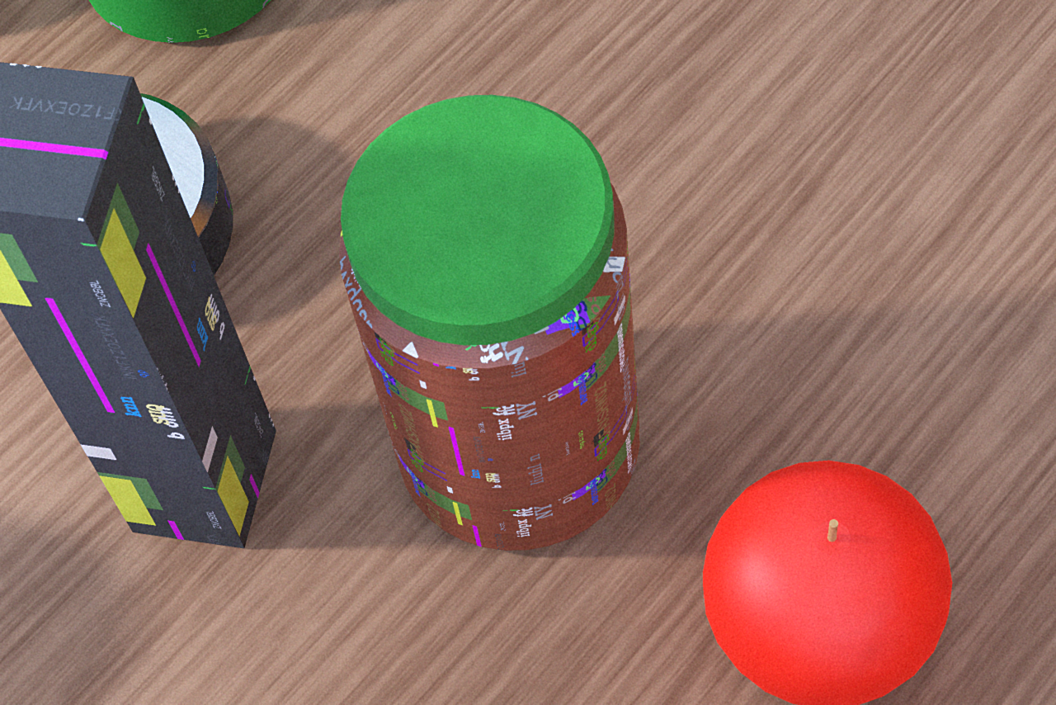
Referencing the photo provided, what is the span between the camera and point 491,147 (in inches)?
22.52

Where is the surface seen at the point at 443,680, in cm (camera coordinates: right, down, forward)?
(-2.7, 10.3, 65.6)

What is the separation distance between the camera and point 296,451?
0.699 meters

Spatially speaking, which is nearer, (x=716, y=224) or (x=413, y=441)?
(x=413, y=441)

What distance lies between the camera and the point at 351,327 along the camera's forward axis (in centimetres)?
72.1

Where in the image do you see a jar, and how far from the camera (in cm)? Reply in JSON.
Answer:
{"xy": [496, 317], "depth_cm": 54.7}

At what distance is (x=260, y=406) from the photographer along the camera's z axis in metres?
0.680

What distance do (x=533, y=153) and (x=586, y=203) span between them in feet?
0.072

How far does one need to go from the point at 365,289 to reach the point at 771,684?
169mm

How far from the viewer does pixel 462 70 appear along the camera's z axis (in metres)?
0.771

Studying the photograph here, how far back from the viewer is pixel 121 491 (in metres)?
0.659

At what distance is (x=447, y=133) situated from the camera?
575 millimetres

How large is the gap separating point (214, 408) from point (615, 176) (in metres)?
0.186

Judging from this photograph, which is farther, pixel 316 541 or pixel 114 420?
pixel 316 541

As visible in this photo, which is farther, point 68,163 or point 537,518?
point 537,518

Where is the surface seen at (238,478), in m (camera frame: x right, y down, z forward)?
(-0.093, 0.040, 0.666)

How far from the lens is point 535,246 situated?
0.555 meters

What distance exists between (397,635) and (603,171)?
0.182 metres
